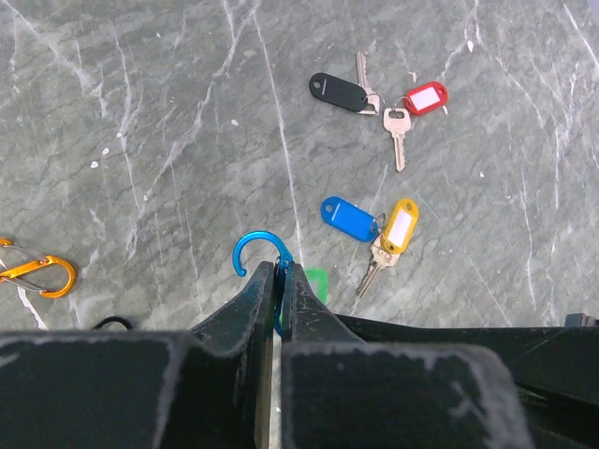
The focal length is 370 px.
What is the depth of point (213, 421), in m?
0.051
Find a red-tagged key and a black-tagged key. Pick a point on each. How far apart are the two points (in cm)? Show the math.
Red-tagged key: pixel (429, 97), depth ~ 31.1 cm
Black-tagged key: pixel (331, 89), depth ~ 28.1 cm
Gap across the image ~ 8.6 cm
Depth gap = 31.1 - 28.1 = 3.0 cm
Total distance = sqrt(gap across the image**2 + depth gap**2) = sqrt(8.6**2 + 3.0**2) = 9.1 cm
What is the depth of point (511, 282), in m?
0.328
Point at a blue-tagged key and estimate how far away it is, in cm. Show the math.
Location: (340, 214)
Opposite edges: (321, 204), (377, 234)
Span in the image = sqrt((377 - 321)**2 + (234 - 204)**2) = 64 px
Real span ~ 5.0 cm
Distance from the camera = focal length * real span / span in the image = 370 * 5.0 / 64 = 28.9 cm
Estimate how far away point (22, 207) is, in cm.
20.8
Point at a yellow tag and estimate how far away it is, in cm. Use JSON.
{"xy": [398, 229], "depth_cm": 28.6}
